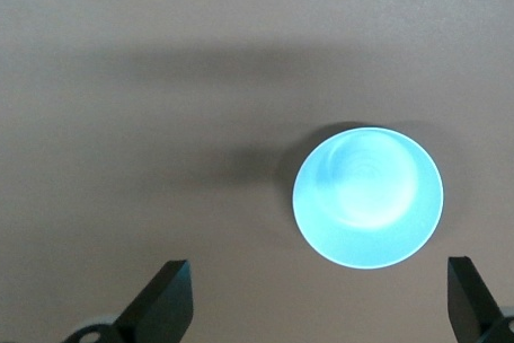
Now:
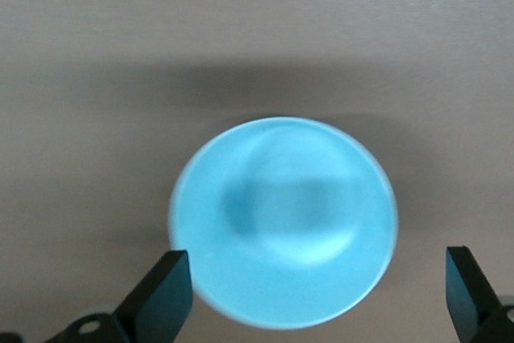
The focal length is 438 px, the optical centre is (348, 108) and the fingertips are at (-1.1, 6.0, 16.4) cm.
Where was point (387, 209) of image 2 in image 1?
[437, 187]
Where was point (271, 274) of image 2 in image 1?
[351, 233]
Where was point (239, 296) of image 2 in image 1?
[332, 247]
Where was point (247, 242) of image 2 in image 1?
[333, 211]
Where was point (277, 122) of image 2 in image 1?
[356, 128]
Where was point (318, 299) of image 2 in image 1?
[386, 249]
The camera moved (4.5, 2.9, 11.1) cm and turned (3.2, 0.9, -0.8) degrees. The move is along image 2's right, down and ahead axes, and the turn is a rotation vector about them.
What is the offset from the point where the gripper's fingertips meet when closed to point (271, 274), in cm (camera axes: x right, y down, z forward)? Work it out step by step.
Same point in image 1: (351, 233)
Lens distortion: small
Without the rotation = (351, 233) rotated by (-3.2, -0.9, 0.8) degrees = (342, 260)
Disparity in x = 342 - 271 = 71 px
Pixels from centre = 342 - 348 = -6 px
Depth = (focal length · move right - pixels from centre · move ahead) / disparity = (438 · 4.5 - (-6) · 11.1) / 71 = (1971 - (-66.6)) / 71 = 2037.6 / 71 = 28.7 cm
Right of the camera = (x - centre x) · depth / focal length = (271 - 348) · 28.7 / 438 = -5.0 cm
Down from the camera = (y - centre y) · depth / focal length = (274 - 108) · 28.7 / 438 = 10.9 cm
From the fingertips = (right, down, depth) - fingertips = (-5.0, 10.9, 28.7) - (-1.1, 6.0, 16.4) = (-3.9, 4.9, 12.3) cm
Would the fingertips close on that exact spot? no
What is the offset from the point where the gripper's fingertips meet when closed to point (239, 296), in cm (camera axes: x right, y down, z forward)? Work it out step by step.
Same point in image 1: (332, 247)
Lens distortion: small
Without the rotation = (332, 247) rotated by (-3.2, -0.9, 0.8) degrees = (323, 274)
Disparity in x = 323 - 239 = 84 px
Pixels from centre = 323 - 348 = -25 px
Depth = (focal length · move right - pixels from centre · move ahead) / disparity = (438 · 4.5 - (-25) · 11.1) / 84 = (1971 - (-277.5)) / 84 = 2248.5 / 84 = 26.8 cm
Right of the camera ≈ -6.8 cm
Down from the camera ≈ 11.6 cm
From the fingertips = (right, down, depth) - fingertips = (-6.8, 11.6, 26.8) - (-1.1, 6.0, 16.4) = (-5.7, 5.6, 10.4) cm
Would the fingertips close on that exact spot? no
